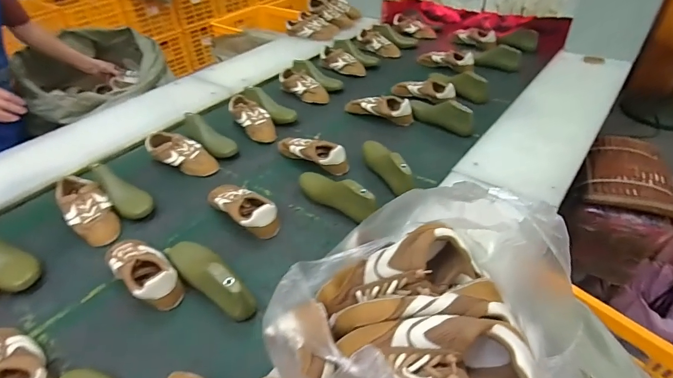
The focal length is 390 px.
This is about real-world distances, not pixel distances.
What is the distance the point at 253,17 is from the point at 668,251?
2.665 metres

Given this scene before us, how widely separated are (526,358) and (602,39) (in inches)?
56.61

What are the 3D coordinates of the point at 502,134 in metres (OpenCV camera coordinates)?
(0.439, -0.144, 1.022)

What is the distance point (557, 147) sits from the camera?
3.135 feet

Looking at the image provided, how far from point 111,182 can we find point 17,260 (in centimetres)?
26.4

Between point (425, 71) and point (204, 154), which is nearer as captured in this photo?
point (204, 154)

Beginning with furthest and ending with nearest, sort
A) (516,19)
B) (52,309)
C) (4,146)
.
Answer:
(516,19) → (4,146) → (52,309)

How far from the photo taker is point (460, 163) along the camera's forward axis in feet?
3.334

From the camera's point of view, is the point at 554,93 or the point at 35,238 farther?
the point at 554,93

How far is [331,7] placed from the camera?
1831 mm

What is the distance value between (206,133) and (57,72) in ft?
2.939

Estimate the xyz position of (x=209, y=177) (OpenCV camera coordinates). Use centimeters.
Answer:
(-35.1, -3.3, 106.6)

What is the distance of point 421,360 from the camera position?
43.8 cm

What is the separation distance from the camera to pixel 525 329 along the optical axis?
21.69 inches

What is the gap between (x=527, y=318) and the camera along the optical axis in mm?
553

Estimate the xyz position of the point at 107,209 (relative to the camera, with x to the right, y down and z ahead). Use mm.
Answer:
(-549, 50, 923)

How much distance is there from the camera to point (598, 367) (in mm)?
677

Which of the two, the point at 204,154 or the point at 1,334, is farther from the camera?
the point at 204,154

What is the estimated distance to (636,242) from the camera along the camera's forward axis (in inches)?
42.99

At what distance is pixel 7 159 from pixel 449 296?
53.19 inches

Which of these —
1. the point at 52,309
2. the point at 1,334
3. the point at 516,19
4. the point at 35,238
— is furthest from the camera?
the point at 516,19

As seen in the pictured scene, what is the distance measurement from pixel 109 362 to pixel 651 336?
979 millimetres

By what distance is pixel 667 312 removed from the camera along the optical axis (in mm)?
1443
